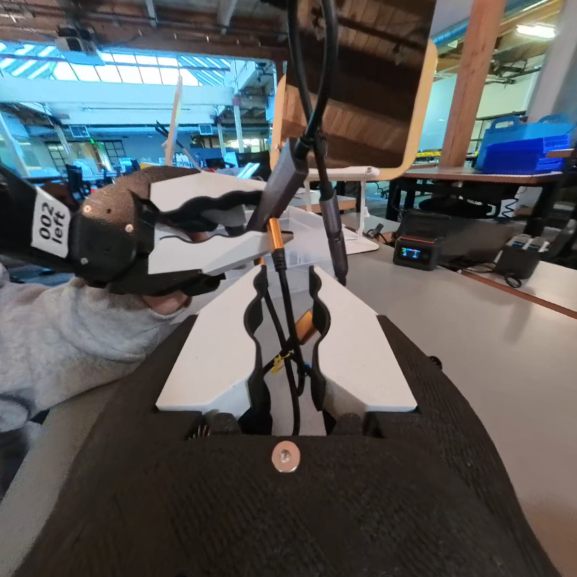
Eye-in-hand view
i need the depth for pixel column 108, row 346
24.2 centimetres

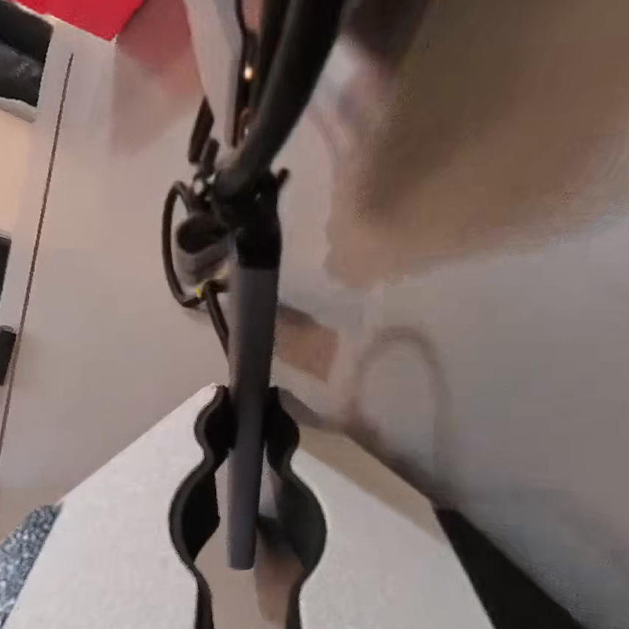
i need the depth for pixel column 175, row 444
10.5 centimetres

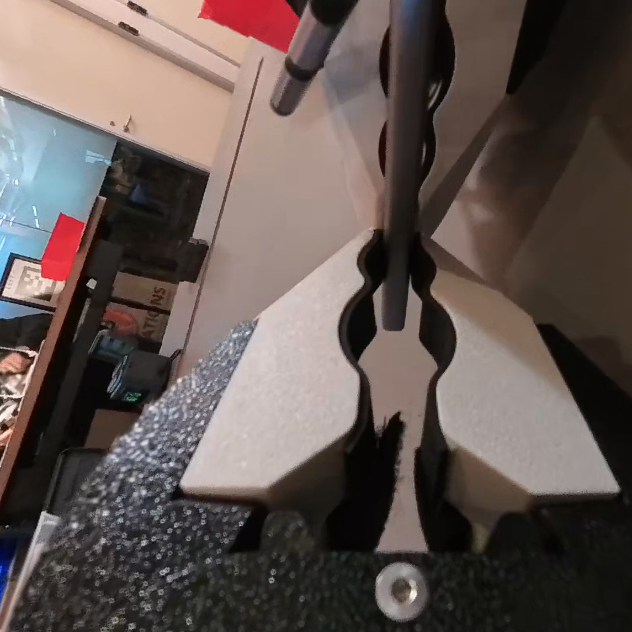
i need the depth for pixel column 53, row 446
167.2 centimetres

